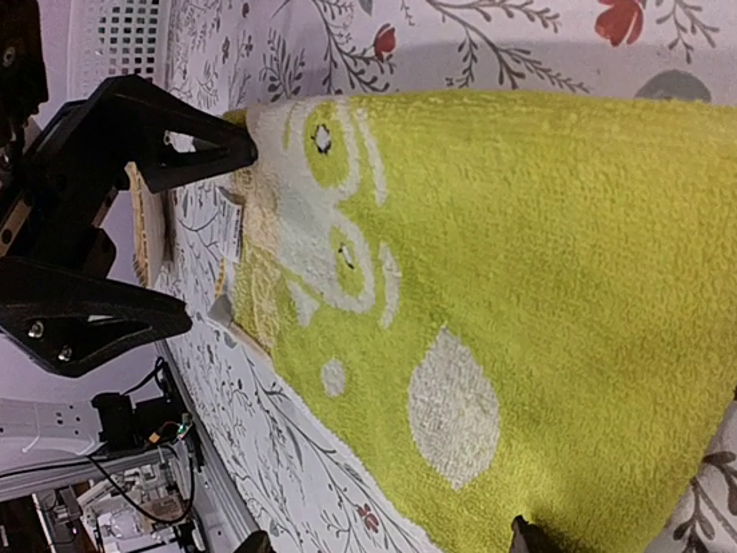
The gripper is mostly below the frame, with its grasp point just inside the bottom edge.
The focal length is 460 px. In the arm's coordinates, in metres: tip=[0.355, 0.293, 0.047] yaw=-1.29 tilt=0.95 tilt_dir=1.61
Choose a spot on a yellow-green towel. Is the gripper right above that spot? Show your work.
Yellow-green towel: at (506, 287)
Where the gripper would land: (469, 509)
Offset right in the picture ≈ 0.006 m
Offset up in the picture ≈ 0.058 m
Picture right, in the arm's axes = (cos(yaw), sin(yaw)) = (cos(-1.29), sin(-1.29)) = (0.277, -0.961)
Picture up, in the arm's axes = (-sin(yaw), cos(yaw)) = (0.961, 0.277)
Move = offset right · picture right + offset up · picture up = 0.006 · (0.277, -0.961) + 0.058 · (0.961, 0.277) = (0.057, 0.010) m
Target = tip + move = (0.355, 0.293) + (0.057, 0.010) = (0.412, 0.303) m
Length of the move = √(0.057² + 0.010²) = 0.058 m
Lined up (within 0.02 m)? 0.058 ≥ 0.02, so no
